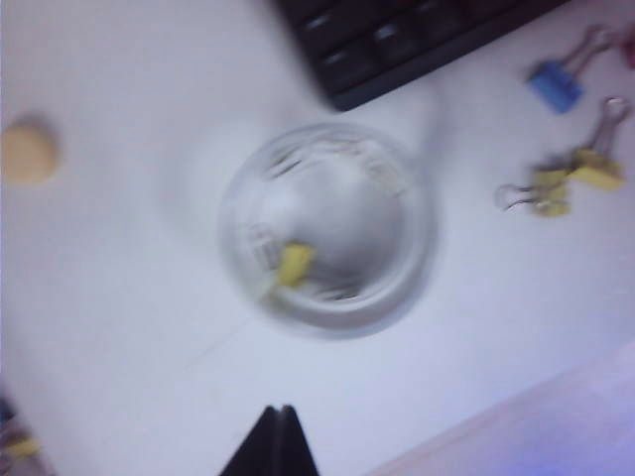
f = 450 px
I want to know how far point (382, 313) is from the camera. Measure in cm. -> 26.7
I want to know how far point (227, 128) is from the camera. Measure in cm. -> 25.6
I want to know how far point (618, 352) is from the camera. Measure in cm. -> 32.2
